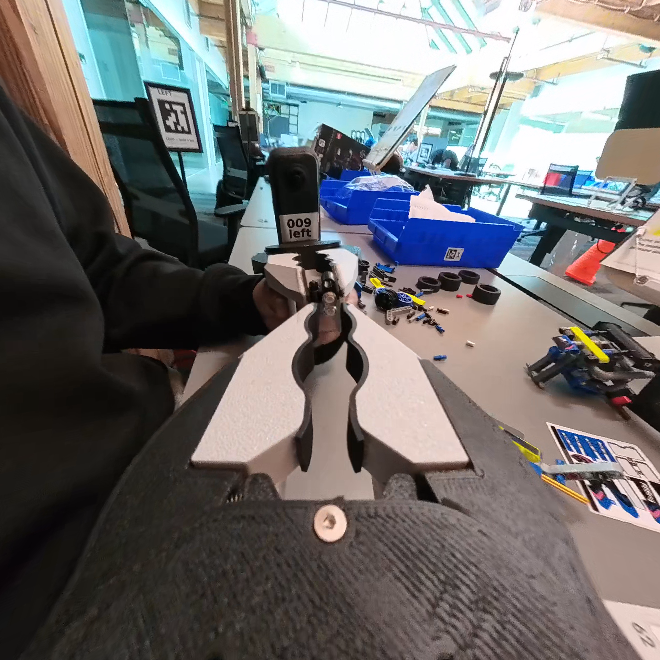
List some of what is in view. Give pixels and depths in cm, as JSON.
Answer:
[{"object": "sticker sheet", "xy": [586, 446], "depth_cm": 25.6}, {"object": "grey table", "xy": [500, 357], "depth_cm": 36.1}, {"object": "blue bins", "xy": [442, 235], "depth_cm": 58.8}]

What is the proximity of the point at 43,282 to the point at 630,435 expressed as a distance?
0.515 m

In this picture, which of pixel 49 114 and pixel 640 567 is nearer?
pixel 640 567

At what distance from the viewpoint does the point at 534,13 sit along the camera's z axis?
3.833 metres

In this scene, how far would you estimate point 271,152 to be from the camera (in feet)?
0.788

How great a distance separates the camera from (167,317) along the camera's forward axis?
0.316 meters

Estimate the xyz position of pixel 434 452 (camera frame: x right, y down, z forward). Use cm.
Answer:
(2.5, 2.9, 6.6)

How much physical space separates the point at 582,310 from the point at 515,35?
4.785m

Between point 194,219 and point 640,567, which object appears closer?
point 640,567

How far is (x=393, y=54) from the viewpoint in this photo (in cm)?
497.7

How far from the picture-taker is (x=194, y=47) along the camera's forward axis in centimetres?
461.3

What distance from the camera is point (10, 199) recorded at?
192 mm

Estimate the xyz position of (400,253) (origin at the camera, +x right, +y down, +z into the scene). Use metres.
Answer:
(0.152, -0.166, 0.599)

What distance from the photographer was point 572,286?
2.047ft

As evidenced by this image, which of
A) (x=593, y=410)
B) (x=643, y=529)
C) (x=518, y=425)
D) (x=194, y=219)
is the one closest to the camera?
(x=643, y=529)

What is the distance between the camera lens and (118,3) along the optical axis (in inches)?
131.88

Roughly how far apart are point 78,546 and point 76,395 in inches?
3.35

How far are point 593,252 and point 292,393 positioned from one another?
3813 millimetres
